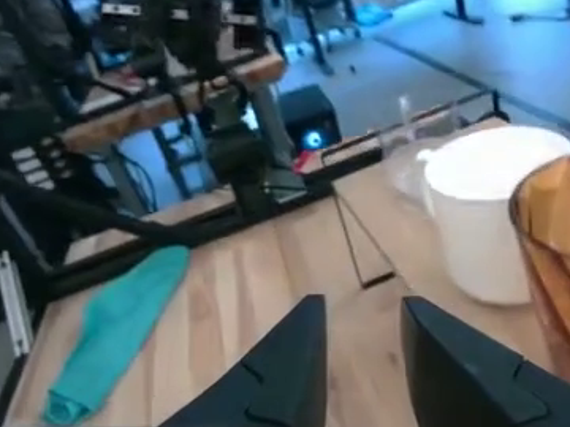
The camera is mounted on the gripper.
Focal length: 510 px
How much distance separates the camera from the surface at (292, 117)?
Roughly 218.7 centimetres from the viewpoint.
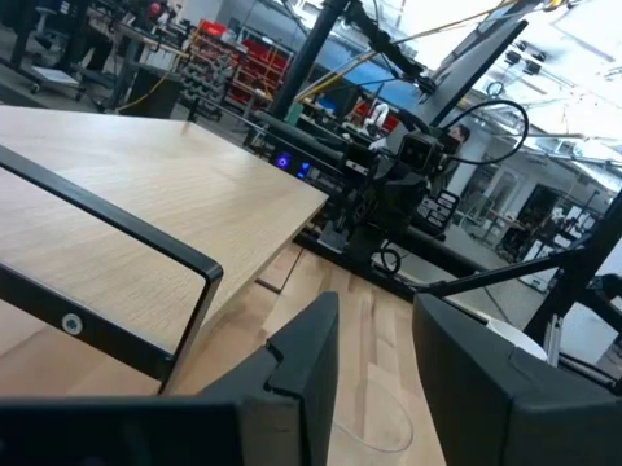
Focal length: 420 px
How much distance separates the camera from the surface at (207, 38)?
Roughly 353.0 centimetres from the viewpoint.
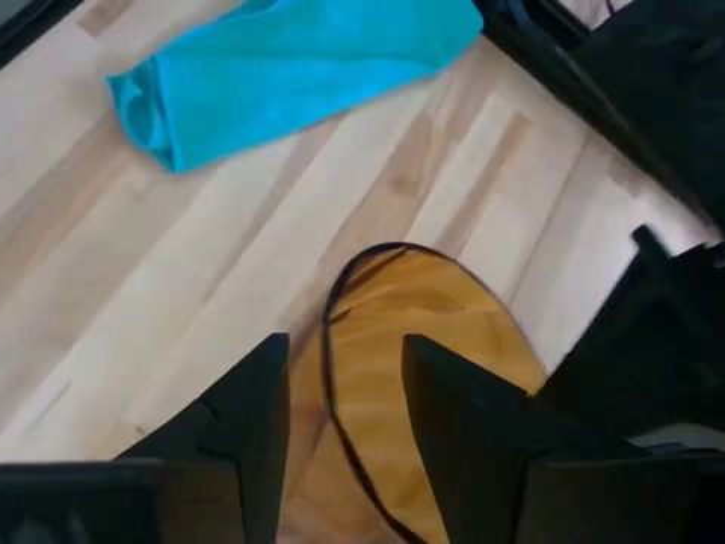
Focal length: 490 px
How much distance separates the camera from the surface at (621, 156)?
Roughly 48.8 centimetres from the viewpoint.
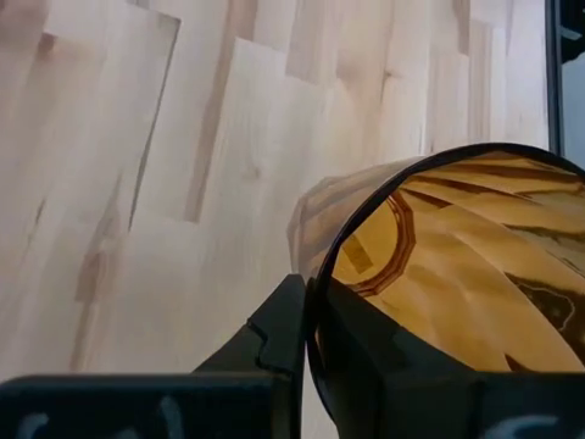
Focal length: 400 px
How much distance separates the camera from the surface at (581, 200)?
Roughly 10.9 centimetres from the viewpoint.
